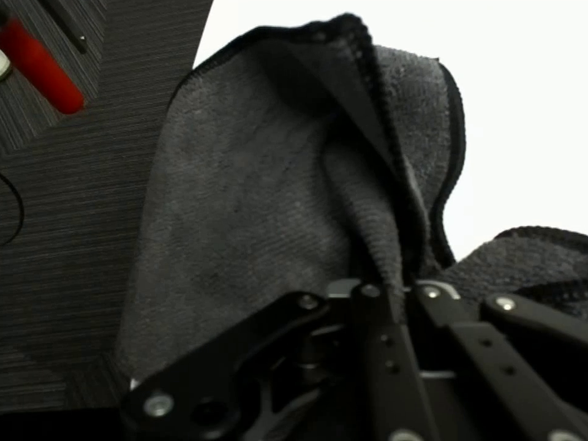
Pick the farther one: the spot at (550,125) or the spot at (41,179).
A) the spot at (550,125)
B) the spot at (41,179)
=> B) the spot at (41,179)
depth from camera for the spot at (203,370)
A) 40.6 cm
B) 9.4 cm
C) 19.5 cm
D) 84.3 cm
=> B) 9.4 cm
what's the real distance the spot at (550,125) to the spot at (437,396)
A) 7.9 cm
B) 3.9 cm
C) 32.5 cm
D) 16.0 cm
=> D) 16.0 cm
